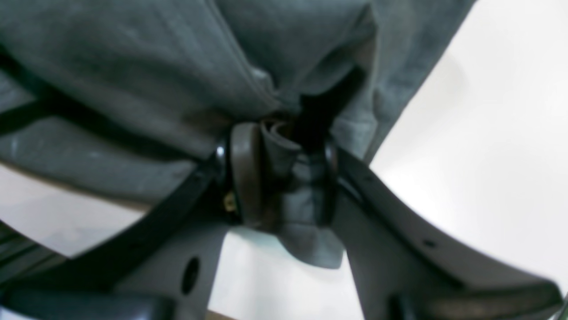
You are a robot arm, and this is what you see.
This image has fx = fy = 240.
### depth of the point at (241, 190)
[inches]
3.6

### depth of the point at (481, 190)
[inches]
5.0

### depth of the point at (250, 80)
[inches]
3.6

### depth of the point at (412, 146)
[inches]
4.9

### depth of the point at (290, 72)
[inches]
3.6

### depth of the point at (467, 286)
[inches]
1.7

